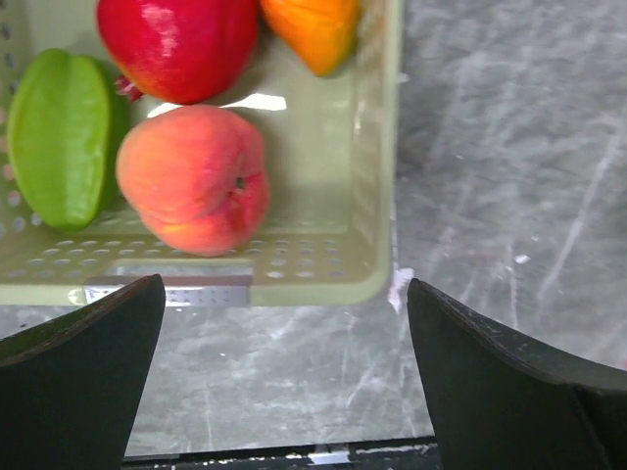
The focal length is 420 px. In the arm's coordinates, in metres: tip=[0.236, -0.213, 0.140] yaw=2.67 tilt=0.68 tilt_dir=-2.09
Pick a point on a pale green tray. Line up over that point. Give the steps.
Pale green tray: pixel (313, 261)
Where the gripper would land: (286, 224)
Offset right in the picture ≈ 0.016 m
Offset up in the picture ≈ -0.011 m
Picture right, in the arm's axes = (cos(yaw), sin(yaw)) = (cos(2.67), sin(2.67)) = (-0.891, 0.454)
Picture up, in the arm's axes = (-sin(yaw), cos(yaw)) = (-0.454, -0.891)
Move = offset right * picture right + offset up * picture up = 0.016 * (-0.891, 0.454) + (-0.011) * (-0.454, -0.891) = (-0.009, 0.017) m
Target = tip + move = (0.236, -0.213) + (-0.009, 0.017) = (0.227, -0.196) m
Length of the move = sqrt((-0.009)^2 + 0.017^2) = 0.019 m
Lined up before moving (within 0.02 m)? 0.019 < 0.02, so yes
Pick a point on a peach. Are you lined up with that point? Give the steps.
Peach: pixel (189, 159)
Where the gripper would land: (286, 224)
Offset right in the picture ≈ -0.044 m
Offset up in the picture ≈ 0.043 m
Picture right, in the arm's axes = (cos(yaw), sin(yaw)) = (cos(2.67), sin(2.67)) = (-0.891, 0.454)
Picture up, in the arm's axes = (-sin(yaw), cos(yaw)) = (-0.454, -0.891)
Move = offset right * picture right + offset up * picture up = -0.044 * (-0.891, 0.454) + 0.043 * (-0.454, -0.891) = (0.020, -0.058) m
Target = tip + move = (0.236, -0.213) + (0.020, -0.058) = (0.256, -0.271) m
Length of the move = sqrt(0.020^2 + (-0.058)^2) = 0.061 m
Lined up (within 0.02 m)? 0.061 >= 0.02, so no
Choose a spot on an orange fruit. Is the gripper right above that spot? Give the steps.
Orange fruit: pixel (313, 23)
Where the gripper would land: (286, 224)
Offset right in the picture ≈ 0.013 m
Offset up in the picture ≈ 0.108 m
Picture right, in the arm's axes = (cos(yaw), sin(yaw)) = (cos(2.67), sin(2.67)) = (-0.891, 0.454)
Picture up, in the arm's axes = (-sin(yaw), cos(yaw)) = (-0.454, -0.891)
Move = offset right * picture right + offset up * picture up = 0.013 * (-0.891, 0.454) + 0.108 * (-0.454, -0.891) = (-0.061, -0.090) m
Target = tip + move = (0.236, -0.213) + (-0.061, -0.090) = (0.175, -0.303) m
Length of the move = sqrt((-0.061)^2 + (-0.090)^2) = 0.109 m
Lined up (within 0.02 m)? 0.109 >= 0.02, so no
